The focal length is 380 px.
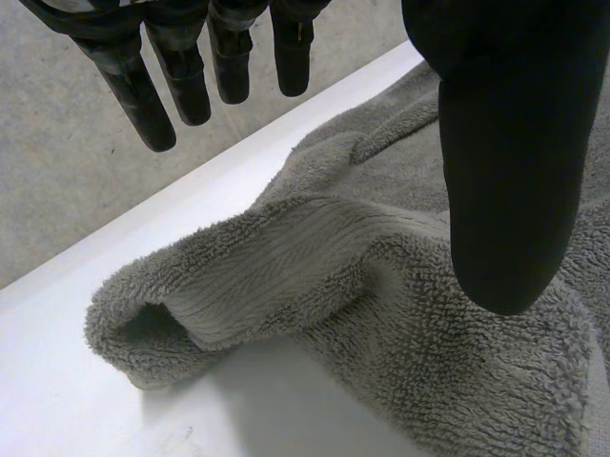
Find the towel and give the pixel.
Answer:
[381, 323]

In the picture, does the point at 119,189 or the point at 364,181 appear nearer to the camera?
the point at 364,181

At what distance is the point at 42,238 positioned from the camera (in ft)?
2.05

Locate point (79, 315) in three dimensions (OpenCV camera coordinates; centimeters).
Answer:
(-22.9, 8.5, 37.6)

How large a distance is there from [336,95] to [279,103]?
12.5cm

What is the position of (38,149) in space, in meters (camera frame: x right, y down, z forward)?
(-0.426, -0.132, 0.590)

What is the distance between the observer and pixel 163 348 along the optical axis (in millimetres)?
195

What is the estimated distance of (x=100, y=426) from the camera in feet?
0.73

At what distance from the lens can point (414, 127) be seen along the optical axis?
1.157 feet

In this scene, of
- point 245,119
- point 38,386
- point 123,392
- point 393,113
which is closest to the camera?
point 123,392

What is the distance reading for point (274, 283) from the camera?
167 mm

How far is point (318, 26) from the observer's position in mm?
751

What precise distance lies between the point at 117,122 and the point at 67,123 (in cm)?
7.4

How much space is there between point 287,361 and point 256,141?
542 millimetres

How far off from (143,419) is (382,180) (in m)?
0.24

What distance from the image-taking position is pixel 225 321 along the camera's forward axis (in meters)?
0.17

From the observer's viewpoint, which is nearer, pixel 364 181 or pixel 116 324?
pixel 116 324

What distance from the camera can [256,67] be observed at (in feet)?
2.35
